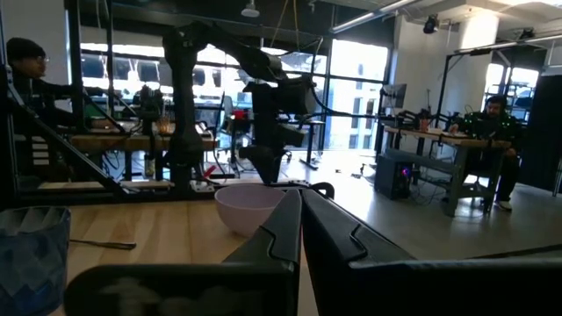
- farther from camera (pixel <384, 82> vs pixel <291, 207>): pixel <384, 82>
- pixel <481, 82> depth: 4.26 metres
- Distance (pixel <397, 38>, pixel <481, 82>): 1.49 metres
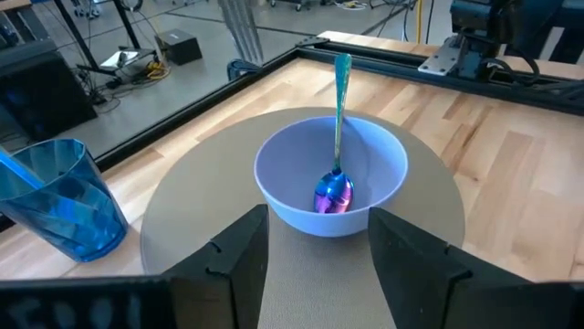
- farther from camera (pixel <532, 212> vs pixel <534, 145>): pixel <534, 145>
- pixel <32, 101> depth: 2.09 metres
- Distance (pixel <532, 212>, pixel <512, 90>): 0.24 metres
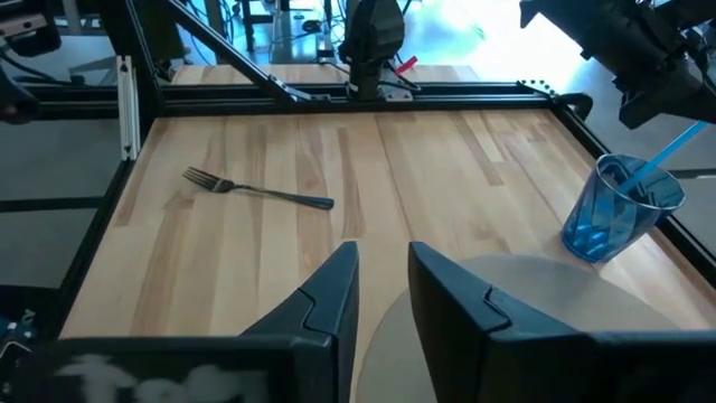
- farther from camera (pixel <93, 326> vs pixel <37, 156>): pixel <37, 156>
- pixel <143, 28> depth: 0.52 metres
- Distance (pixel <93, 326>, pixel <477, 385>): 0.42 metres
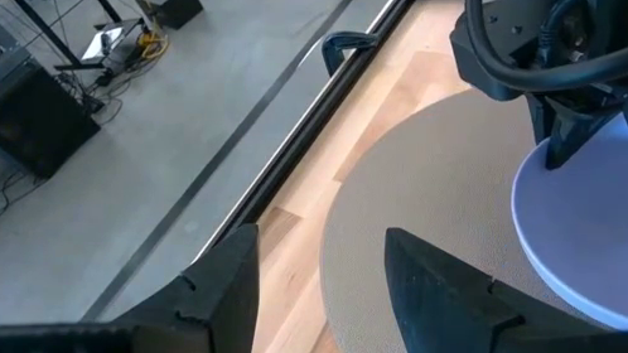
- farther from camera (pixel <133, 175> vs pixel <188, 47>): pixel <188, 47>
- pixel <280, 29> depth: 2.47 metres
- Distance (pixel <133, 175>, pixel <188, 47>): 1.12 metres
